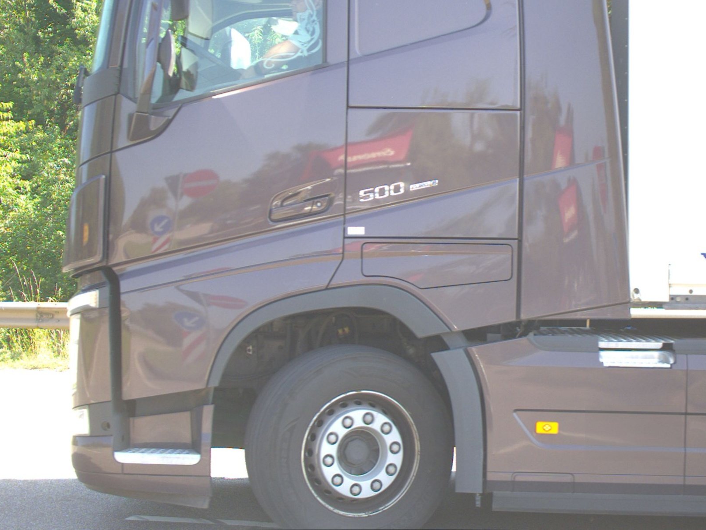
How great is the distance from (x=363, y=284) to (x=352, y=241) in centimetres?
21

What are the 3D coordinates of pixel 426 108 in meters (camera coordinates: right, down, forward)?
(0.35, -0.73, 7.11)

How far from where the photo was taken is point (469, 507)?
717 centimetres

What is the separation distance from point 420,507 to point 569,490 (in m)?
0.72

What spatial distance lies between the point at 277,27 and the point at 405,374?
3.19 meters

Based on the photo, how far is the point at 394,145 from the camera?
7.10 metres

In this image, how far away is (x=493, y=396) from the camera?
7.05 m

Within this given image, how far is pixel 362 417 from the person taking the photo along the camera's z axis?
7033mm

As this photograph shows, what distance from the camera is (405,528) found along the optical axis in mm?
7108

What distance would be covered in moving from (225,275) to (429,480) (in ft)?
4.48

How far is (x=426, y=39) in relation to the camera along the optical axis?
7.13 meters

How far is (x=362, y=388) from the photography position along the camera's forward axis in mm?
7019

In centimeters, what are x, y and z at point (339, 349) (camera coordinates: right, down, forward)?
(-7, 42, 766)

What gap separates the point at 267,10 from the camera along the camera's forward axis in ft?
30.8

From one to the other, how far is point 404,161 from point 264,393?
1664 millimetres

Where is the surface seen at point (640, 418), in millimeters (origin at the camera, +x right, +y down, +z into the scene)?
(1344, 714, 7055)

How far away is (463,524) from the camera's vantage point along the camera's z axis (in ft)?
24.1

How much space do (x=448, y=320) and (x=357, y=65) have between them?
1.31 m
